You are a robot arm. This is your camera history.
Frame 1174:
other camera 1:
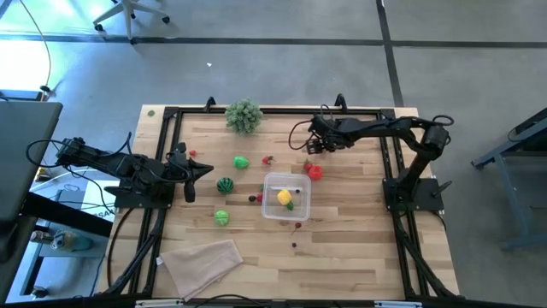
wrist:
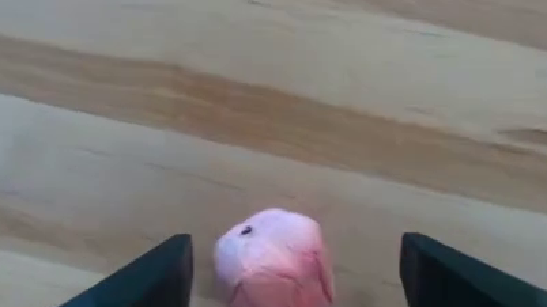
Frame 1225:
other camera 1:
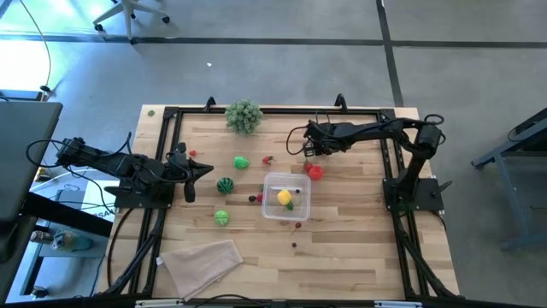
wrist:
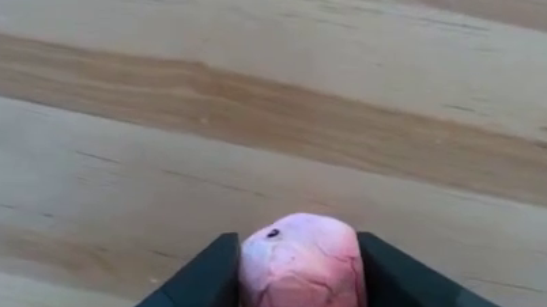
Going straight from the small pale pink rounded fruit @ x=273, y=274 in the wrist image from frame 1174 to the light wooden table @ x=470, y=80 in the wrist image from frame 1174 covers 76 mm.
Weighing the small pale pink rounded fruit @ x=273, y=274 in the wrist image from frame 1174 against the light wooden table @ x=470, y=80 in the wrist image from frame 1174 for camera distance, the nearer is the small pale pink rounded fruit.
